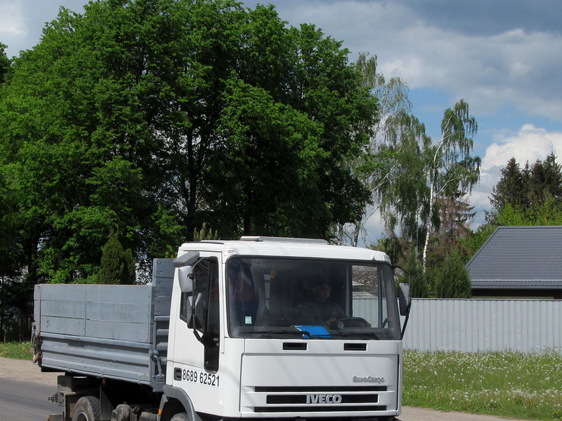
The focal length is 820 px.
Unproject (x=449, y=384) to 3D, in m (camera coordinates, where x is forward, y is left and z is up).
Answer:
(20.27, -4.16, -4.29)

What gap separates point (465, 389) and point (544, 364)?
5.98 metres

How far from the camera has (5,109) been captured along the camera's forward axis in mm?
45361

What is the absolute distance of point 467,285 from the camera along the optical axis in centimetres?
3800

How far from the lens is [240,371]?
25.1 ft

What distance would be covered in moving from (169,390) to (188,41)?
33.9m

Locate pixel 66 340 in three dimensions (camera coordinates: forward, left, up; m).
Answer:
(10.74, 2.86, -1.74)

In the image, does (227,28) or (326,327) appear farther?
(227,28)

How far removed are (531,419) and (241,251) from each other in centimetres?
1043

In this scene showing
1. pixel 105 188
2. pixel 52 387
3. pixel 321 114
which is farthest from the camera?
pixel 321 114

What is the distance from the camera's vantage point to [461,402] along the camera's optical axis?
58.2 feet

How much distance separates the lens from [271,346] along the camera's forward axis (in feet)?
25.6

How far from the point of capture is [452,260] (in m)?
38.5

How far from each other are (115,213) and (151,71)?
715 cm

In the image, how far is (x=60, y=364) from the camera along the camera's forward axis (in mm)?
10812

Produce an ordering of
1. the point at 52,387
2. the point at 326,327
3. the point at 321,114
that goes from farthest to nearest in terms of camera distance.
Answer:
the point at 321,114 > the point at 52,387 > the point at 326,327

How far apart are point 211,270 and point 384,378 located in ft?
6.80

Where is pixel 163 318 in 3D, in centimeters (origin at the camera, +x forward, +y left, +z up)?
(880, 127, -118)

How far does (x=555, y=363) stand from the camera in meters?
24.4

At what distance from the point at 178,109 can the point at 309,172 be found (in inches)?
283

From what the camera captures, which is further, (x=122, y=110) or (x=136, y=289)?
(x=122, y=110)

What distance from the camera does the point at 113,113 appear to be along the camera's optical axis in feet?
124
